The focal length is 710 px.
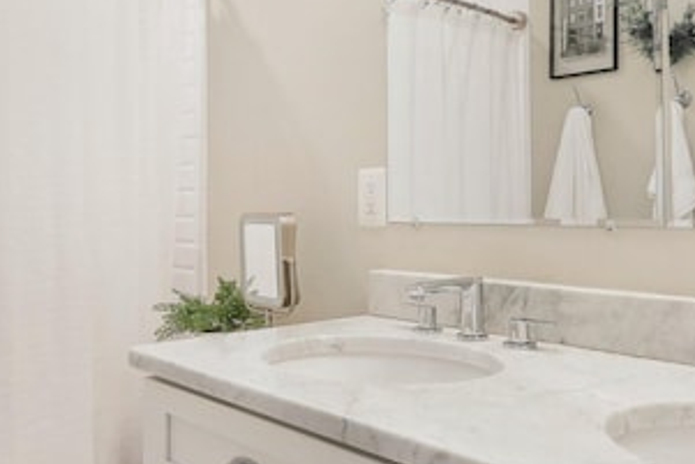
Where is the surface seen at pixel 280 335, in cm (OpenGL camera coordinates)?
(-12, -18, -126)

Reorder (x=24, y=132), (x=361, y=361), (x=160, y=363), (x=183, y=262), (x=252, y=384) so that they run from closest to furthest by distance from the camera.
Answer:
(x=252, y=384), (x=160, y=363), (x=361, y=361), (x=24, y=132), (x=183, y=262)

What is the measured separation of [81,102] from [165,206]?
0.35 m

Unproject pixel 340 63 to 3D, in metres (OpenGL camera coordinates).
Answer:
(-0.02, 0.38, -1.59)

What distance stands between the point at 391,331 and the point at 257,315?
37 cm

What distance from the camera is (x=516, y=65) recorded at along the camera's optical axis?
49.9 inches

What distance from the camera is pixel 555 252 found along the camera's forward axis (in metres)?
1.23

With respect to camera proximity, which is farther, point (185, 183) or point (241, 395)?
point (185, 183)

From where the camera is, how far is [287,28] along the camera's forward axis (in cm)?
173

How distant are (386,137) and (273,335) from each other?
498mm

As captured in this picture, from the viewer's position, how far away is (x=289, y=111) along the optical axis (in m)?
1.73

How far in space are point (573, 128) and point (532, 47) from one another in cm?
17

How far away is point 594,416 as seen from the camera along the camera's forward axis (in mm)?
761

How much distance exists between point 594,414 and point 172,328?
1.01 metres

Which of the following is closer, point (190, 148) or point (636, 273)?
point (636, 273)

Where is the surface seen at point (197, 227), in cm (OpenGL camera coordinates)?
(-43, 2, -201)

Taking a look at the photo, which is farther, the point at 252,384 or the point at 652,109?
the point at 652,109

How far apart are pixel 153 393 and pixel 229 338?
0.18 m

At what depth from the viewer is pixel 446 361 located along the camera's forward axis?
1.21 m

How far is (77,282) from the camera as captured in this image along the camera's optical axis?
5.78 ft

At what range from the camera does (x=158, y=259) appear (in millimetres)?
1933

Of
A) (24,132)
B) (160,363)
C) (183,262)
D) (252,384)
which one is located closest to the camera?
(252,384)

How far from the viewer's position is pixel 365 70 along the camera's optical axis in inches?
60.2
